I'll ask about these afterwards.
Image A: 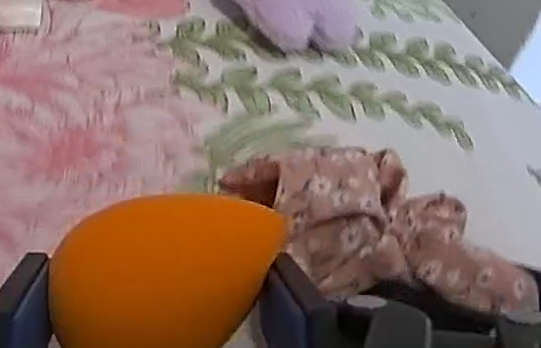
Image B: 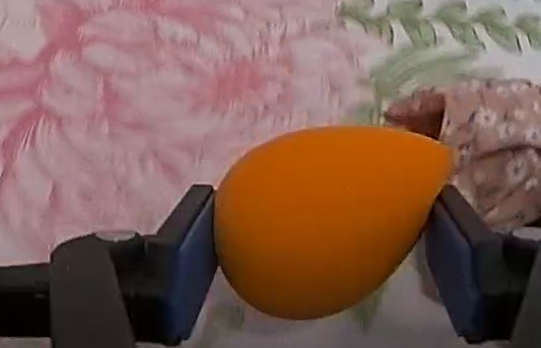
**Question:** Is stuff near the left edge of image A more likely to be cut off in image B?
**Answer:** no

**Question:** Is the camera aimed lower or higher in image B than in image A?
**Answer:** lower

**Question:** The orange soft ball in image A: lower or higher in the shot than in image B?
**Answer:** lower

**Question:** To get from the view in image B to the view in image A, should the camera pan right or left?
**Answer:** right

